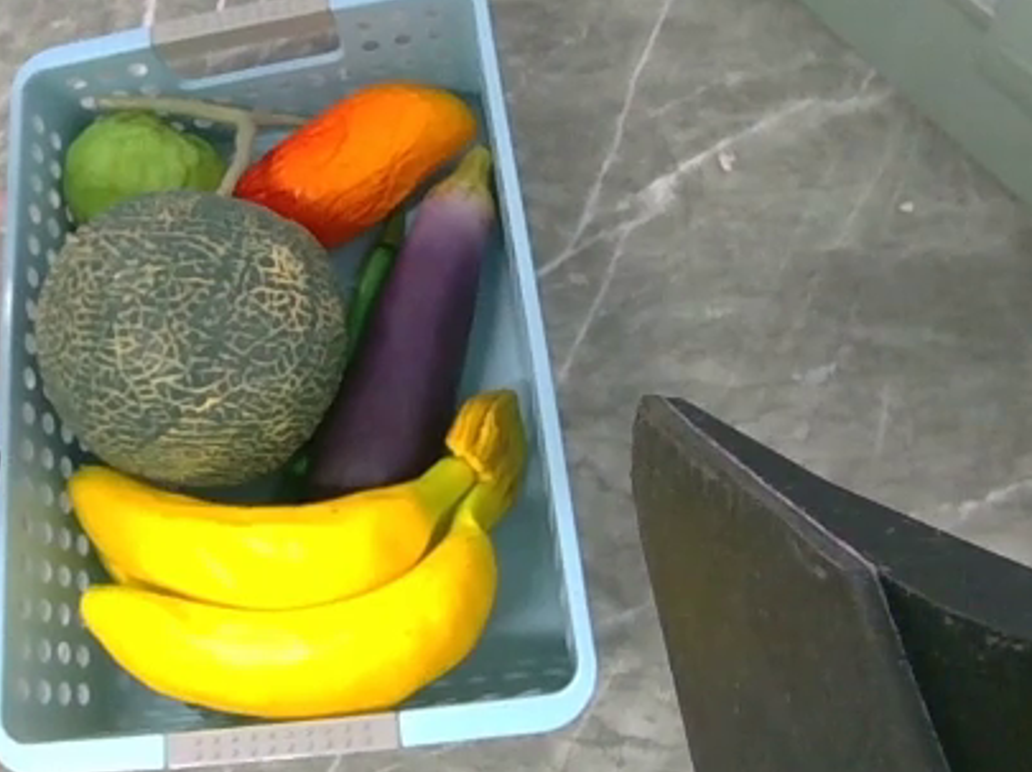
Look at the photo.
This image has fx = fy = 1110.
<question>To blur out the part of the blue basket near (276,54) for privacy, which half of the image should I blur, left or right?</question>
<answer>Left.</answer>
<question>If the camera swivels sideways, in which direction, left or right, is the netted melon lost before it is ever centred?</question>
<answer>Right.</answer>
